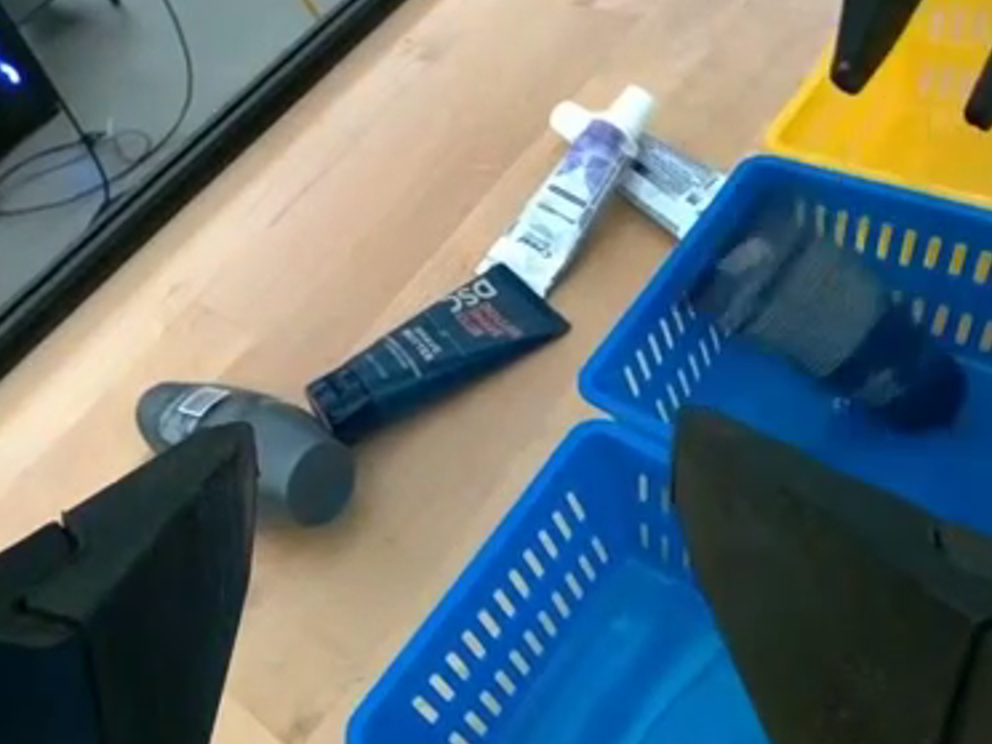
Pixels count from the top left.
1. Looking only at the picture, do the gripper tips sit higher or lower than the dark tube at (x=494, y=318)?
Lower
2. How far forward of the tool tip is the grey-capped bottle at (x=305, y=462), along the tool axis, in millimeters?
160 mm
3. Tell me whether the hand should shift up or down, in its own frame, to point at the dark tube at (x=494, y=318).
Down
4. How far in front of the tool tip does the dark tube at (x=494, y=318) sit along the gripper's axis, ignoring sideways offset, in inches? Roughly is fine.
9 in
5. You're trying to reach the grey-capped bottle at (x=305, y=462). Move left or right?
Left
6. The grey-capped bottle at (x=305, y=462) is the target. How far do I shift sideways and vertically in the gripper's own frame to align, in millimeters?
Left by 36 mm, down by 101 mm
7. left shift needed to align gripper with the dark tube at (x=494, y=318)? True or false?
False
